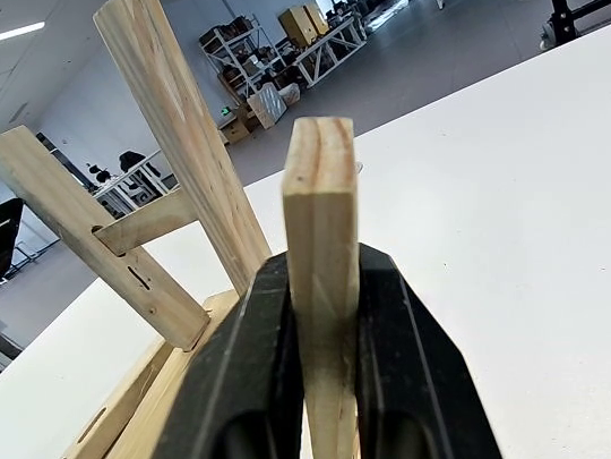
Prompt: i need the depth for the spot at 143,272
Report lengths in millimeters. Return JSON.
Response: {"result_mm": 292}

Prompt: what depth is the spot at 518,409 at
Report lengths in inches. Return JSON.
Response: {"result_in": 5.8}

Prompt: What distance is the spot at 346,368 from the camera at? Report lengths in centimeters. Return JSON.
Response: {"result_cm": 7.5}

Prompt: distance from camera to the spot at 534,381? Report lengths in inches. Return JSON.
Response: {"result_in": 6.0}

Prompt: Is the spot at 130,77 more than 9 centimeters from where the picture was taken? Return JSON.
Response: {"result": true}

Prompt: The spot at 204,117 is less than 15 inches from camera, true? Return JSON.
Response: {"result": true}

